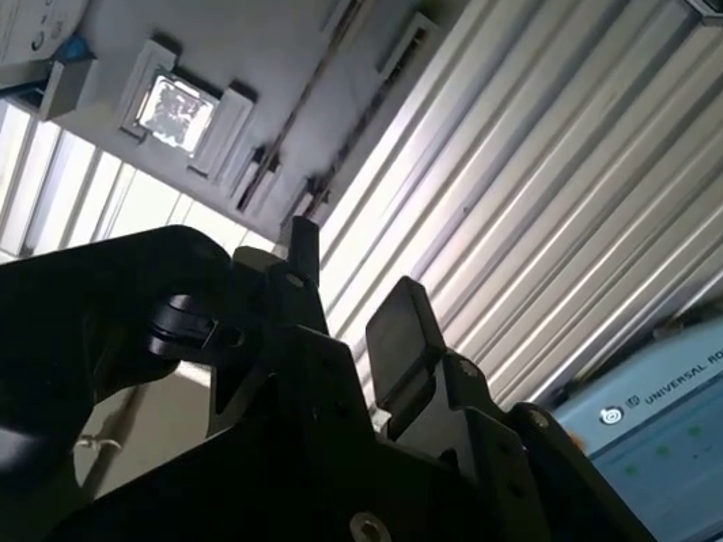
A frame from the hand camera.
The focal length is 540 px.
Distance of the spot at column 695, row 341 relative to the spot at column 231, row 67? Use inches.
Around 13.5 inches.

What is the depth value of the spot at column 695, row 341? Use inches.
That's 14.5 inches.

What's the camera depth reading for the spot at column 382, row 27? Use inches.
Roughly 11.5 inches.

7.5 inches: is the spot at column 586, row 298 farther than that from the camera?
yes

Tell me which of the spot at column 424, row 254 and the spot at column 231, row 67 is more distant from the lens.
The spot at column 424, row 254, it's more distant.

Of the spot at column 551, row 340 and the spot at column 483, row 436, which has the smaller depth?
That's the spot at column 483, row 436.

Let me check the distance from the spot at column 551, row 340 to the spot at column 586, row 298. Use inches.
The distance is about 1.6 inches.

